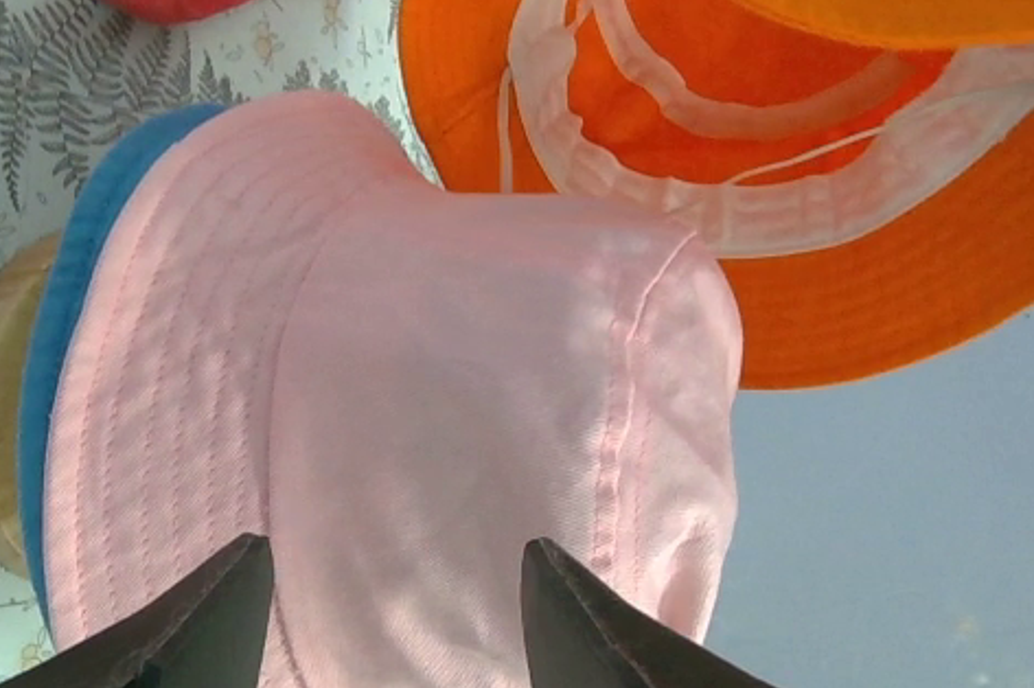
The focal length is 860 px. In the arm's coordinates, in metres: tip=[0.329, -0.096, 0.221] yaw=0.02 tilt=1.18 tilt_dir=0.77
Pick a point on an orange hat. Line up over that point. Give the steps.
Orange hat: pixel (842, 84)
Going straight down, the gripper lands at: (68, 482)
Offset right in the picture ≈ 0.239 m
Offset up in the picture ≈ 0.114 m
Picture right, in the arm's axes = (cos(yaw), sin(yaw)) = (cos(0.02), sin(0.02)) = (1.000, 0.020)
Picture up, in the arm's axes = (-sin(yaw), cos(yaw)) = (-0.020, 1.000)
Move = offset right * picture right + offset up * picture up = 0.239 * (1.000, 0.020) + 0.114 * (-0.020, 1.000) = (0.237, 0.119) m
Target = tip + move = (0.329, -0.096) + (0.237, 0.119) = (0.566, 0.023) m
Distance to move = sqrt(0.237^2 + 0.119^2) = 0.265 m
Lined up before moving (within 0.02 m)? 0.265 >= 0.02, so no
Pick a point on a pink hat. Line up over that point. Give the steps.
Pink hat: pixel (336, 358)
Going straight down, the gripper lands at: (68, 482)
Offset right in the picture ≈ 0.041 m
Offset up in the picture ≈ 0.026 m
Picture right, in the arm's axes = (cos(yaw), sin(yaw)) = (cos(0.02), sin(0.02)) = (1.000, 0.020)
Picture up, in the arm's axes = (-sin(yaw), cos(yaw)) = (-0.020, 1.000)
Move = offset right * picture right + offset up * picture up = 0.041 * (1.000, 0.020) + 0.026 * (-0.020, 1.000) = (0.040, 0.027) m
Target = tip + move = (0.329, -0.096) + (0.040, 0.027) = (0.369, -0.069) m
Distance to move = sqrt(0.040^2 + 0.027^2) = 0.048 m
Lined up before moving (within 0.02 m)? 0.048 >= 0.02, so no
